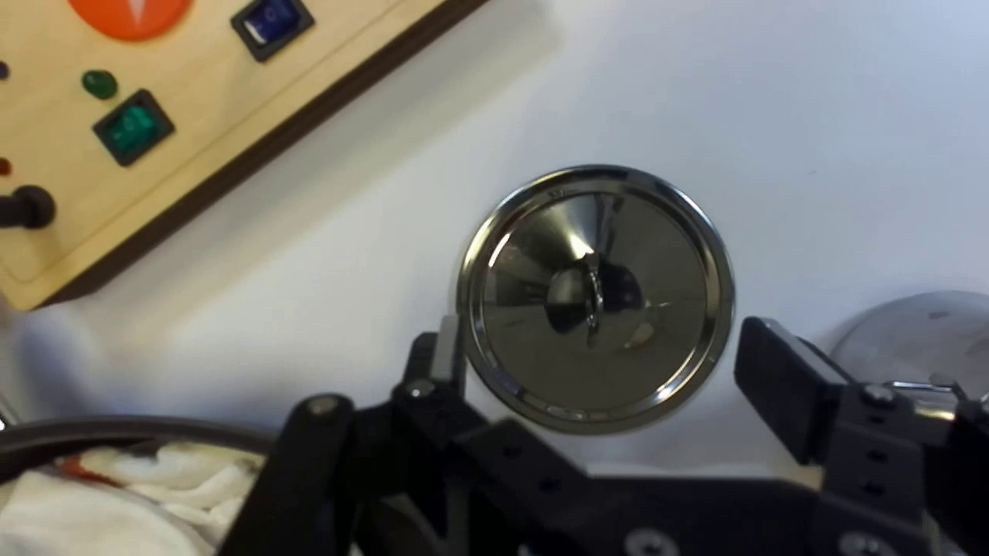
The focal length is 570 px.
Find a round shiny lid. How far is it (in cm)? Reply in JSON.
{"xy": [664, 340], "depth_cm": 19.7}
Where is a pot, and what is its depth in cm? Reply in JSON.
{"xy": [919, 340], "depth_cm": 17.4}
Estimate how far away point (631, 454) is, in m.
0.218
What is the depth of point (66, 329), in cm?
21.7
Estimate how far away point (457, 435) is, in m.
0.100
